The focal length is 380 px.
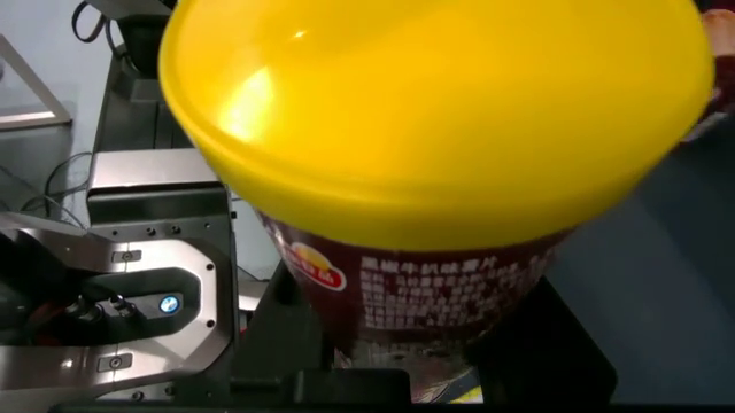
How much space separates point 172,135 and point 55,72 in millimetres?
1727

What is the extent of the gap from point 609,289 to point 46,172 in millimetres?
1790

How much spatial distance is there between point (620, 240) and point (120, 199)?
472mm

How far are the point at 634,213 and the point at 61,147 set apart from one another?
1.84m

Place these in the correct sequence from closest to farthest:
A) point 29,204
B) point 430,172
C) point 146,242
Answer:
point 430,172
point 146,242
point 29,204

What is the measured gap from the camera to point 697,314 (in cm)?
24.4

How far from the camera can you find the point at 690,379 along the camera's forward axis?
0.728ft

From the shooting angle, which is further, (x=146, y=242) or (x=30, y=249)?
(x=146, y=242)

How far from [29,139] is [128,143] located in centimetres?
148.3

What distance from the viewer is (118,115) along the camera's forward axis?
17.80 inches

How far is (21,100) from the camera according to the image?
4.992 ft

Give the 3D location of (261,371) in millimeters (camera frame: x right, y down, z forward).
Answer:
(-20, 32, 72)

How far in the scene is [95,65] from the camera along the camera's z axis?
1.68 m

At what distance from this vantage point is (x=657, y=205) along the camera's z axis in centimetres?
28.7

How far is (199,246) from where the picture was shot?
40.4 centimetres

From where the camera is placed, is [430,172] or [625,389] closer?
[430,172]

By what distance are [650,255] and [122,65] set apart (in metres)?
0.60

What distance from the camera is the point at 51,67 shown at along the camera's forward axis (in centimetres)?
166.3

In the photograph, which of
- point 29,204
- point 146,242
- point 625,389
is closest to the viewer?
point 625,389

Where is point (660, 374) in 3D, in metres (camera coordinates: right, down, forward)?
(0.173, 0.099, 0.221)

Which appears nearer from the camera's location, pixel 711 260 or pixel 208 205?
pixel 711 260

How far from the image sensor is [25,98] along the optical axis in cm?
152.8

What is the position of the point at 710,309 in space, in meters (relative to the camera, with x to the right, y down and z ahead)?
(0.226, 0.067, 0.247)
